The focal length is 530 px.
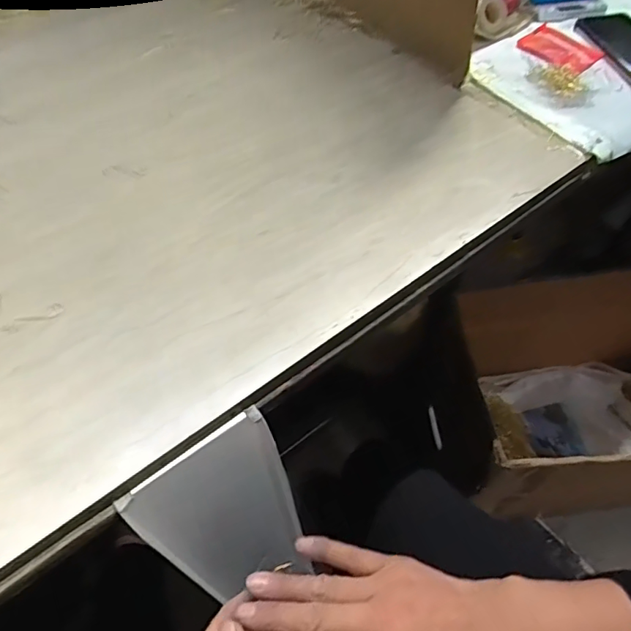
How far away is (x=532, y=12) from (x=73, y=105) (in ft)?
2.002

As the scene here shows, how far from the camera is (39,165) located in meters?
0.557

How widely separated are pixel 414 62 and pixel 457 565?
624 mm

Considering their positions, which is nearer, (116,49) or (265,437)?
(265,437)

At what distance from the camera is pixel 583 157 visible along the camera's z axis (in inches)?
22.63

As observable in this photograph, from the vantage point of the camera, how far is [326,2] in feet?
2.459

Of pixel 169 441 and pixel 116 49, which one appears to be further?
pixel 116 49

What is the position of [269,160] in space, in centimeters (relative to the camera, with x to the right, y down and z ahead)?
(-4.7, -16.0, 55.0)

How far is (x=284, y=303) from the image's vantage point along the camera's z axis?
0.454 m

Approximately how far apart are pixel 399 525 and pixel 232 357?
0.407 metres

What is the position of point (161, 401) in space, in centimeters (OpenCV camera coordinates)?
(-11.7, 6.6, 40.5)

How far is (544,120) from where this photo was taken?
61.9 centimetres

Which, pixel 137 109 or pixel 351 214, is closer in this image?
pixel 351 214

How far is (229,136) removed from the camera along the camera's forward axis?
57.7 centimetres

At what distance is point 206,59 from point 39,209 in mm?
286

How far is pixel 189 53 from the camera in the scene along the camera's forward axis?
26.02 inches

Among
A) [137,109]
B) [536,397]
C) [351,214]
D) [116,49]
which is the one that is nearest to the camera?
[351,214]

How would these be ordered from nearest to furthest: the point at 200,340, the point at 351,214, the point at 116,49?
the point at 200,340
the point at 351,214
the point at 116,49

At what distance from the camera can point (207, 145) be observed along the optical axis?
57.2 centimetres

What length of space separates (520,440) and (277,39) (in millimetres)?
1016

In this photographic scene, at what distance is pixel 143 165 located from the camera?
1.839 feet

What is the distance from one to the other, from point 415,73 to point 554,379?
0.926 meters

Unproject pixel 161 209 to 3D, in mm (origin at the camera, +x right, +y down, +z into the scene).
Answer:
(-149, -102, 514)
